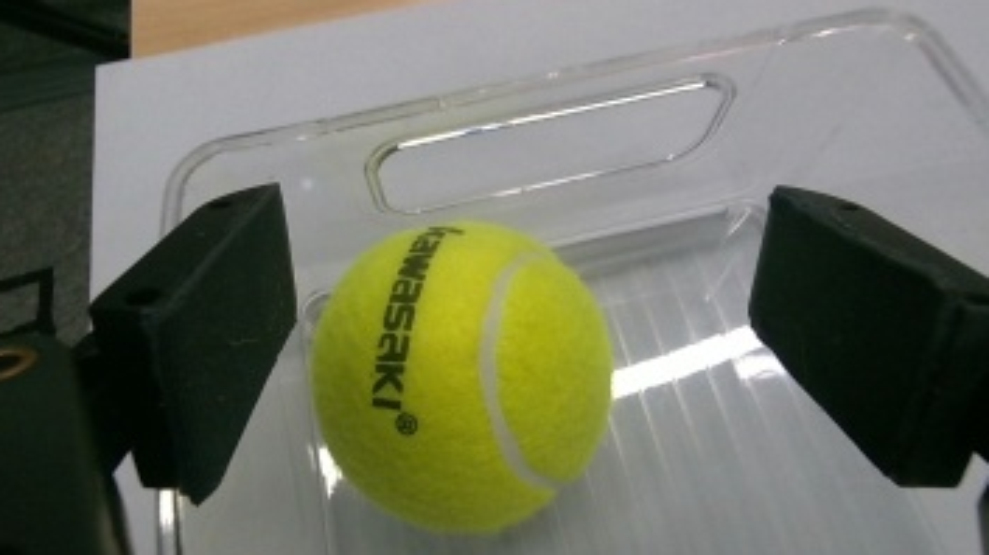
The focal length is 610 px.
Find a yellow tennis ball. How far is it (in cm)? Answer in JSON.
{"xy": [460, 371], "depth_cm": 11.2}
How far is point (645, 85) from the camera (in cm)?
13.5
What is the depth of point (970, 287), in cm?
7.2
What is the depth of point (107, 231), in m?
0.20
